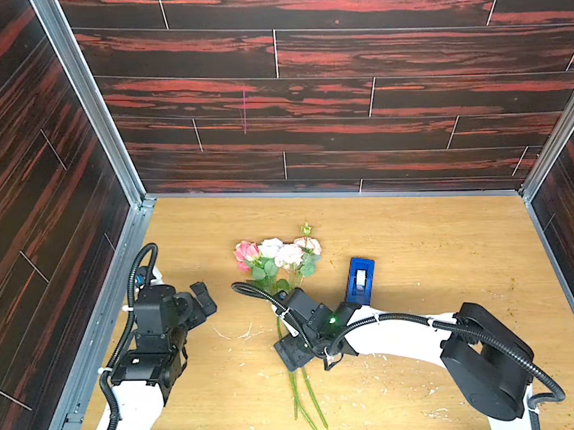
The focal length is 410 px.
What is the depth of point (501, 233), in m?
1.143
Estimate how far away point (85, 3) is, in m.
0.830
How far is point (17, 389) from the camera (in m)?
0.767
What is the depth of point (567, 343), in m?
0.936
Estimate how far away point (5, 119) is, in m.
0.735
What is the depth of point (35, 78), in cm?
81.8
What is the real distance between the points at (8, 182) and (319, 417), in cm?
74.3
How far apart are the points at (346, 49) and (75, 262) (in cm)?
78.9
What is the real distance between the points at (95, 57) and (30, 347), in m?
0.635
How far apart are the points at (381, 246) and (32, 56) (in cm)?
88.6
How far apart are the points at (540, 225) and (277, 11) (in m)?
0.937
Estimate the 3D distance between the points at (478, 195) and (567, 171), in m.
0.239
